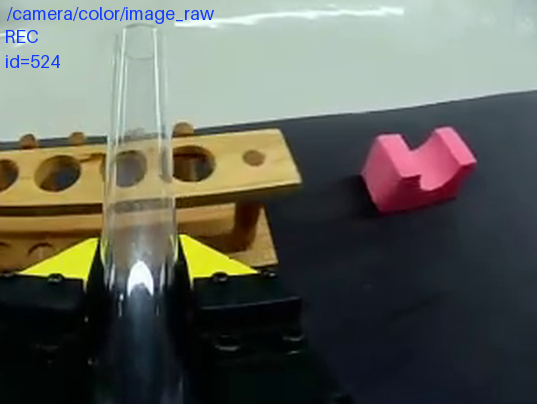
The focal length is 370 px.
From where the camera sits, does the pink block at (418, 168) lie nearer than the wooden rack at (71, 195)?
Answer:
No
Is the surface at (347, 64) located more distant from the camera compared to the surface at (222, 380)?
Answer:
Yes
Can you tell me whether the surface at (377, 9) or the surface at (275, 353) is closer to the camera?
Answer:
The surface at (275, 353)
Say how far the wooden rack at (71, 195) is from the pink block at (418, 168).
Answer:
Roughly 21.3 centimeters
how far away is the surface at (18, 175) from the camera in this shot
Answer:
Roughly 13.7 centimeters
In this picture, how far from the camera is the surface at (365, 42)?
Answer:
Roughly 217.4 centimeters
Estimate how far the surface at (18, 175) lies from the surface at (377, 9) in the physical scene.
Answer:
Roughly 297.5 centimeters
